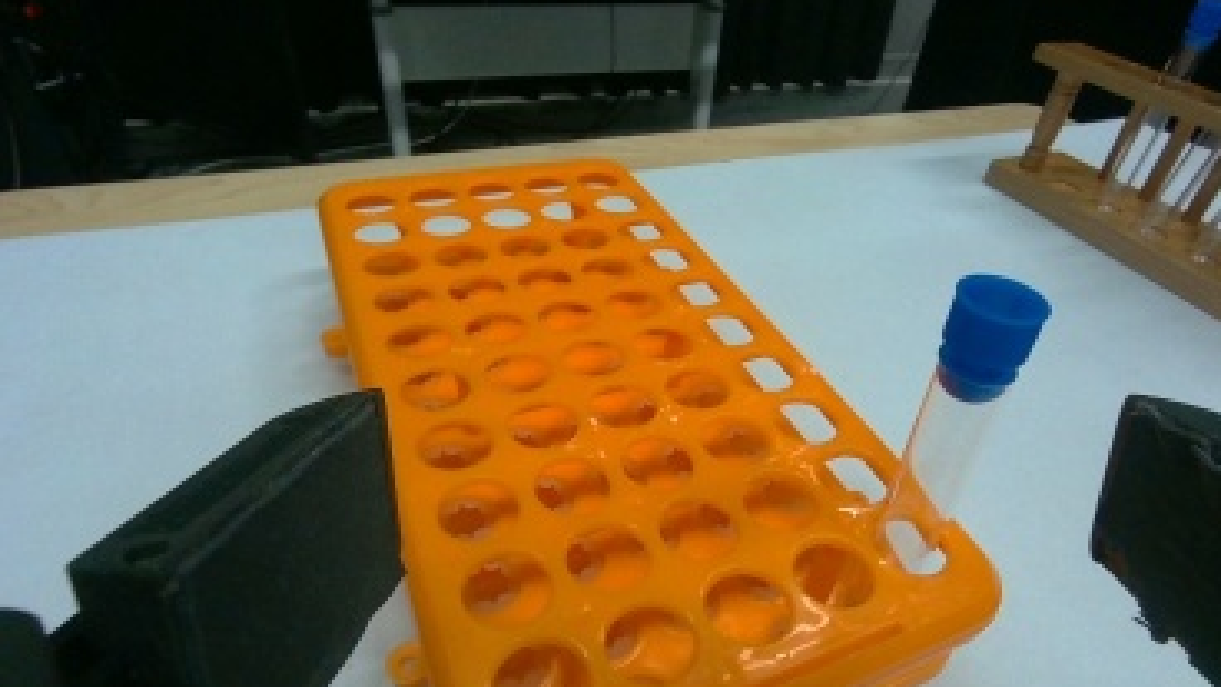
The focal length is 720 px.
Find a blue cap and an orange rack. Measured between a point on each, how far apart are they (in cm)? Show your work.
Blue cap: at (997, 316), depth ~ 12.2 cm
Orange rack: at (675, 612), depth ~ 14.9 cm
Offset in the image plane ~ 8.0 cm
Depth offset = 14.9 - 12.2 = 2.7 cm
Straight-line distance = sqrt(offset in the image plane**2 + depth offset**2) = sqrt(8.0**2 + 2.7**2) = 8.4 cm
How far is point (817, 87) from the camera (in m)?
2.529
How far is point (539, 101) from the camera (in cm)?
215.1
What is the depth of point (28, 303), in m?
0.278
